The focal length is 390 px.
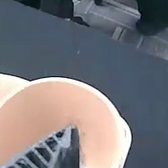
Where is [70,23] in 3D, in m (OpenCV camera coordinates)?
(-0.016, -0.073, 0.472)

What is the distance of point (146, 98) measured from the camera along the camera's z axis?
0.431 m

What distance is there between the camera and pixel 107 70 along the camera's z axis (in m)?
0.444

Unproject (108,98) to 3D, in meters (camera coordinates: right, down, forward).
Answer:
(0.027, 0.016, 0.426)

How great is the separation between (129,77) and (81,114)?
215mm

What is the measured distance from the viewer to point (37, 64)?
0.439 m

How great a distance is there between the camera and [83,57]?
0.450m

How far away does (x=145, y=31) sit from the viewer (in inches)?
56.28

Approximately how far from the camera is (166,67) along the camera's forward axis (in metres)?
0.454

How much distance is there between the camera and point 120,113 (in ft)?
1.377

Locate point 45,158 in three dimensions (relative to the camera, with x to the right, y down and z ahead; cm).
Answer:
(-1.1, 2.2, 11.6)

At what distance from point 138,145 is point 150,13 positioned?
0.992 meters

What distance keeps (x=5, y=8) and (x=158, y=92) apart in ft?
0.680

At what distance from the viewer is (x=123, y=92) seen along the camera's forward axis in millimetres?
432

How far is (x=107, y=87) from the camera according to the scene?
1.421 feet
